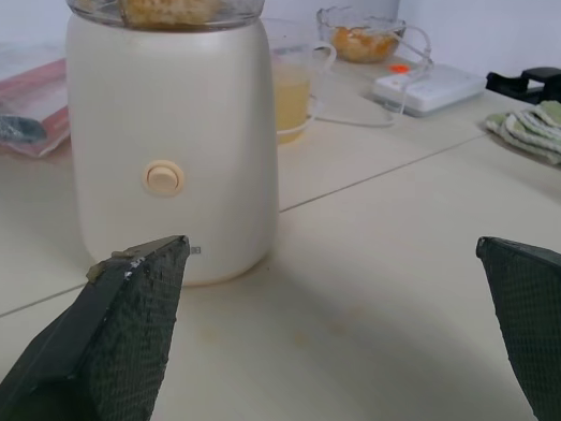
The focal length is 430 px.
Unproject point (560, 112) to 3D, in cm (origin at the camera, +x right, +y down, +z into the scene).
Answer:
(37.4, -13.2, 54.8)

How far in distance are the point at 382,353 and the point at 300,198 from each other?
16.7 cm

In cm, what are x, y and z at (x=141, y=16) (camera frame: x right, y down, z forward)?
(-6.5, -9.1, 20.2)

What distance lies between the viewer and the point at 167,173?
227 mm

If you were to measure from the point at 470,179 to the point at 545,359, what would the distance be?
38.2 cm

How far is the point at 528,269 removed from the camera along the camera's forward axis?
7.9 cm

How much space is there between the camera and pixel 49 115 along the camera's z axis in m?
0.38

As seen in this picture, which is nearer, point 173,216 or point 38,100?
point 173,216

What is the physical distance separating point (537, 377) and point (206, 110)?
185 millimetres

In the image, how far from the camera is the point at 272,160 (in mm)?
270

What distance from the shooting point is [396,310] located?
0.861 feet

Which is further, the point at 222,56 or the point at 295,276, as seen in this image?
the point at 295,276

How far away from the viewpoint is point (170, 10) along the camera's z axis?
199 mm

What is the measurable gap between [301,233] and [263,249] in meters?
0.05

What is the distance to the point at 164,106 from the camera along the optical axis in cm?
21.4

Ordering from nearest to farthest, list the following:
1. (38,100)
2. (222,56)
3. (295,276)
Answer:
(222,56), (295,276), (38,100)

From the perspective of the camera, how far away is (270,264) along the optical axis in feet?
0.96

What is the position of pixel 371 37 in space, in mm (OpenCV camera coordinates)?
(151, -285, 692)

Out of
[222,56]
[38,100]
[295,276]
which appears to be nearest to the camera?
[222,56]

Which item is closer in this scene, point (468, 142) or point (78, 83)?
point (78, 83)

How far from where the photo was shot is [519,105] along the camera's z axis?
617mm

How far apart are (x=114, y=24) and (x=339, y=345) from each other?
0.20 metres

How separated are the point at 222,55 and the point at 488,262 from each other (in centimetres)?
16.7
